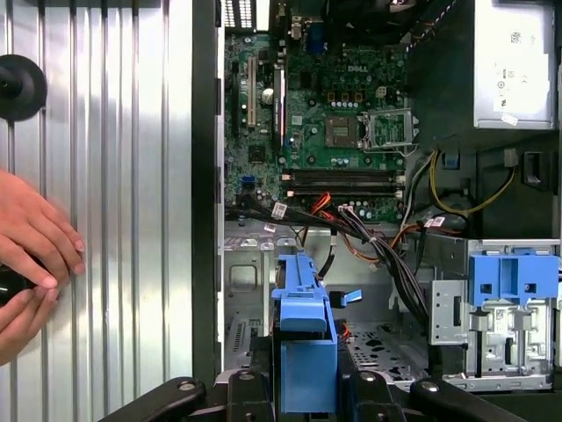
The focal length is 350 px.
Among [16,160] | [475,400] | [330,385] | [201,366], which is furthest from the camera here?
[16,160]

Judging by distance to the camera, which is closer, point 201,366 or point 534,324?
point 201,366

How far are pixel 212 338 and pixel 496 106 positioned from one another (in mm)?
340

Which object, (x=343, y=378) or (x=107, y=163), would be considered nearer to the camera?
(x=343, y=378)

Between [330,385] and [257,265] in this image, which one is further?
[257,265]

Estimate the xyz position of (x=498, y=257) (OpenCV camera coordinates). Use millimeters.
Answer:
(200, 39, 315)

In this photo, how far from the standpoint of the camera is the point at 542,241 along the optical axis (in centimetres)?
32.4

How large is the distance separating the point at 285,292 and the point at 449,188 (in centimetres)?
40.8

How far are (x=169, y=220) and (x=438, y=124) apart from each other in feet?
1.151

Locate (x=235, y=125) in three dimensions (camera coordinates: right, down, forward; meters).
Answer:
(-0.056, -0.114, 0.447)

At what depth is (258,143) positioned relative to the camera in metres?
0.452

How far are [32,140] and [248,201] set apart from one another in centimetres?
30.2

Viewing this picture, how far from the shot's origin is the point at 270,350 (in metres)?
0.138

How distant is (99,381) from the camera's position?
1.525 ft

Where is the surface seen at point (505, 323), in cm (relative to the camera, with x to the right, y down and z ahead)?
(21.4, 10.3, 32.6)

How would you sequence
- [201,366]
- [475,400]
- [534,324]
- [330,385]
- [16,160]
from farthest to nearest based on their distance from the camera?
1. [16,160]
2. [534,324]
3. [201,366]
4. [330,385]
5. [475,400]

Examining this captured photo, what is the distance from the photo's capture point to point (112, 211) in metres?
0.461

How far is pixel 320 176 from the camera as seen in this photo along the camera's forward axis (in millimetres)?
452

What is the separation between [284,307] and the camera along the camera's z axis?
0.435ft

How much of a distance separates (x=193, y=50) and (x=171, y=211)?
0.759 feet

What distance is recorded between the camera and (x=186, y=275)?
467mm

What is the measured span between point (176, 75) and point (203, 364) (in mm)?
362

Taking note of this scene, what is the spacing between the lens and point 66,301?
460 mm
